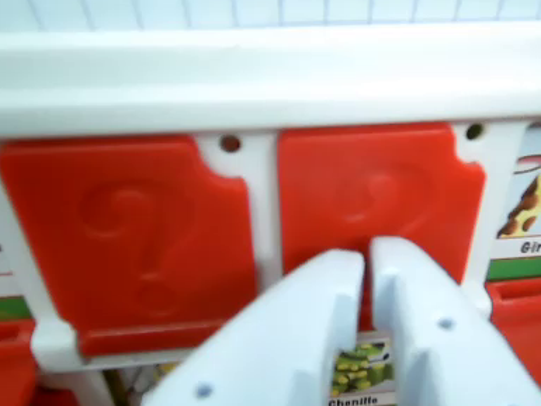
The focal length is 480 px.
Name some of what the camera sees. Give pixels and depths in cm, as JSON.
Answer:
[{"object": "Chenille card", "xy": [356, 378], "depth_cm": 9.6}]

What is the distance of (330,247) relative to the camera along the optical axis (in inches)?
2.66

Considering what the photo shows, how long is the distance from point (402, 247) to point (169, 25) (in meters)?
0.040

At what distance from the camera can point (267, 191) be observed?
6.4 centimetres

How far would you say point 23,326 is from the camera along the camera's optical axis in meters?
0.077

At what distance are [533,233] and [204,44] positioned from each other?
0.060 meters

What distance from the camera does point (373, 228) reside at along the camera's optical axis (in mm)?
66

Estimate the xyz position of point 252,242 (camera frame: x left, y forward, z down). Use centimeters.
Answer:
(0.2, 6.6, 0.5)

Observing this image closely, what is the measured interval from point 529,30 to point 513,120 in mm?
11

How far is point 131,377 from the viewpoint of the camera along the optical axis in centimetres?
9.2

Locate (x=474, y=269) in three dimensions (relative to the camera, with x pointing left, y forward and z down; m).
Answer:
(-0.032, 0.074, 0.010)

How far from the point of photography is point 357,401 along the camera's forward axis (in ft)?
0.329

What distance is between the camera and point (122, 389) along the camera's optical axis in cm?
9.3

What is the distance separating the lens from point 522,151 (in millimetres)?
68
